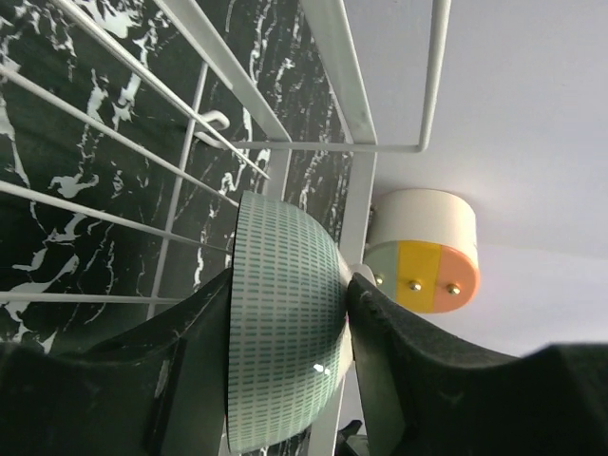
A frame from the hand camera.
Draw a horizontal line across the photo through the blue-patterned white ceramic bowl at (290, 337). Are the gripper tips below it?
No
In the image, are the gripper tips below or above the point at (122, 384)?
Above
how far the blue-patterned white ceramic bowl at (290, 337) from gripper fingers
About 34 mm
